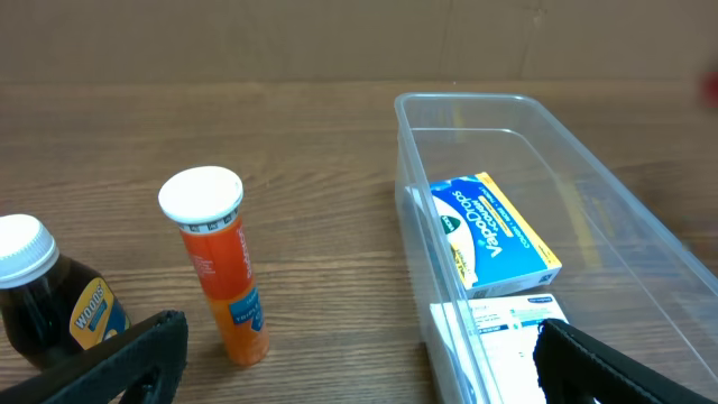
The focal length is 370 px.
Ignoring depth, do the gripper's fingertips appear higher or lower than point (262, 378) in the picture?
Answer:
higher
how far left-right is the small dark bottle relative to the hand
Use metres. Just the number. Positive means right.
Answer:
-0.146
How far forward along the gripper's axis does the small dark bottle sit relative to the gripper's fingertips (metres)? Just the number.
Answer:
0.065
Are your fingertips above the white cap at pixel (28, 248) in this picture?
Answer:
no
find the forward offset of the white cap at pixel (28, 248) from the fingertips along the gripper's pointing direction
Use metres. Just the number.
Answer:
0.063
